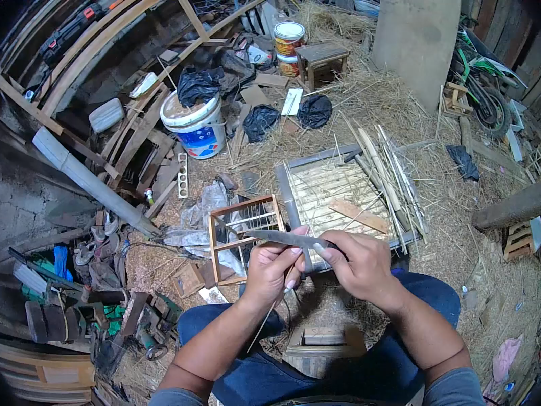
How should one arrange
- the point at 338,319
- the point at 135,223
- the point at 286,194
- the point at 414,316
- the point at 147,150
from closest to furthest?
the point at 414,316
the point at 286,194
the point at 338,319
the point at 135,223
the point at 147,150

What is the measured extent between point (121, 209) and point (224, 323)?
31.37 inches

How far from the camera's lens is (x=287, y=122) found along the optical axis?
105.4 cm

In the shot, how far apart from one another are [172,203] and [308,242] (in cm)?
99.1

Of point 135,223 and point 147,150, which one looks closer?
point 135,223

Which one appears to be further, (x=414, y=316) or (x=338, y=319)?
(x=338, y=319)

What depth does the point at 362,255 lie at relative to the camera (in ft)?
0.808

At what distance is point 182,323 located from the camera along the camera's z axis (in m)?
0.393

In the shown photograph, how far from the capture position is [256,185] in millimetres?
995

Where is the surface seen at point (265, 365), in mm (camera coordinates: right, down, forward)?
(-13, 374, 375)

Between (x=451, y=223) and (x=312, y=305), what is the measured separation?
769 millimetres

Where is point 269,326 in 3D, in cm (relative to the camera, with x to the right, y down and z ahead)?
(-0.6, 46.3, 68.3)

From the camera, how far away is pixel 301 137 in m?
1.035

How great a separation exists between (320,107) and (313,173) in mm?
593

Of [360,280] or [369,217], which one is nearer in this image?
[360,280]

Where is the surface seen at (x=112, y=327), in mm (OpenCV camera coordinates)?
(-964, 742, 814)

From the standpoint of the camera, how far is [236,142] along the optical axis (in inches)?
43.58

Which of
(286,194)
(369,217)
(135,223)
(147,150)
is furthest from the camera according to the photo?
(147,150)

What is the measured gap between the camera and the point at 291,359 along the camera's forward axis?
499 mm

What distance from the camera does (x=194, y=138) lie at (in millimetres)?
939

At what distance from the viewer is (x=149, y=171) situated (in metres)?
1.062

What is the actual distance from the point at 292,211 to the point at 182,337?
44.3 cm

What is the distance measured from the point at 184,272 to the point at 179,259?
0.077 meters
